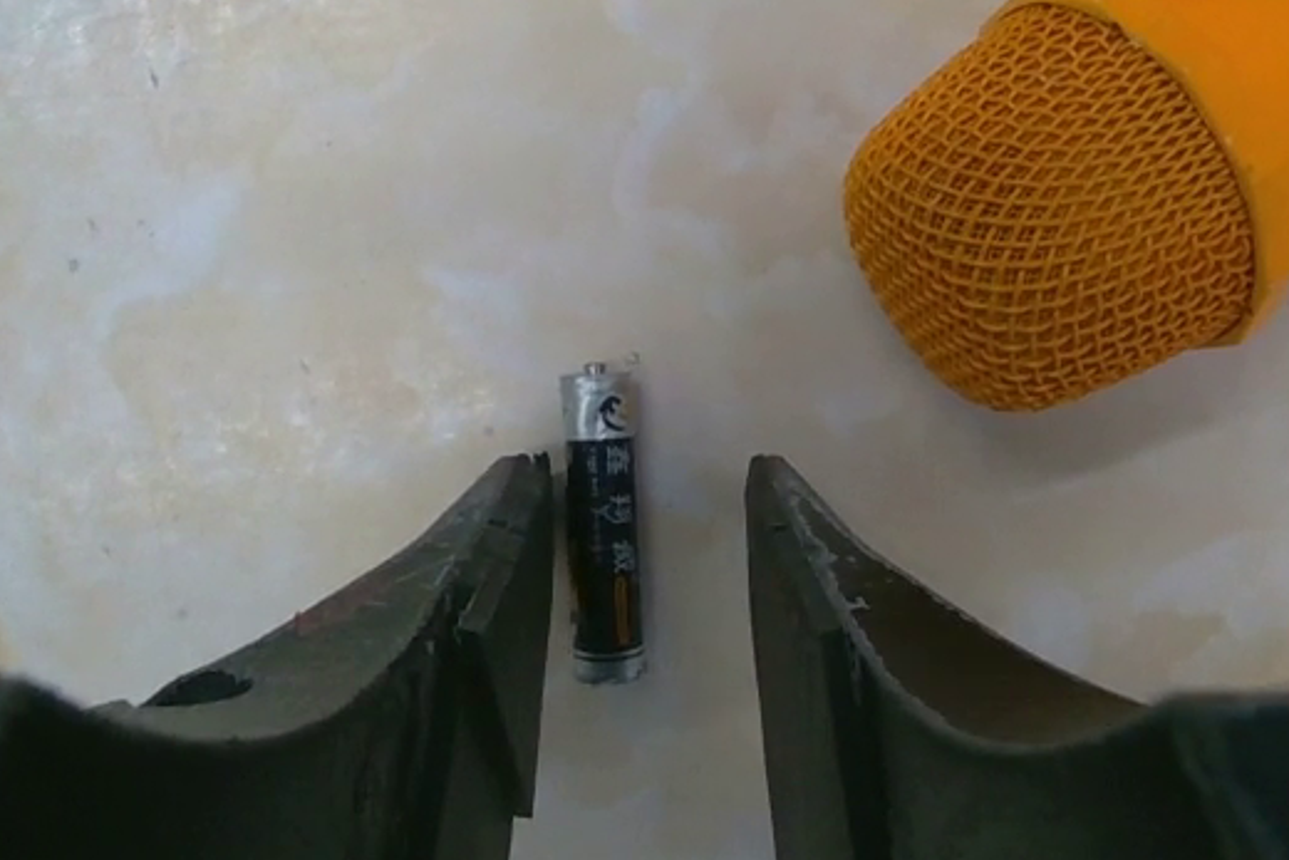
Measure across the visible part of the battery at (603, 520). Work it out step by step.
Physical span ≈ 4.5 cm
Edges: (598, 361), (610, 683)
Span in the image = √((610 - 598)² + (683 - 361)²) = 322 px
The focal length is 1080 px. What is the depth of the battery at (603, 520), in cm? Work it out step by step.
Distance from the camera = focal length × physical span / span in the image = 1080 × 4.5 / 322 = 15.1 cm
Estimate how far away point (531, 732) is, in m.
0.12
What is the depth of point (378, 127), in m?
0.15
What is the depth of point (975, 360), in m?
0.13
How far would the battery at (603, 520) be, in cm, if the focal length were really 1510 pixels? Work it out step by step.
Distance from the camera = focal length × physical span / span in the image = 1510 × 4.5 / 322 = 21.1 cm
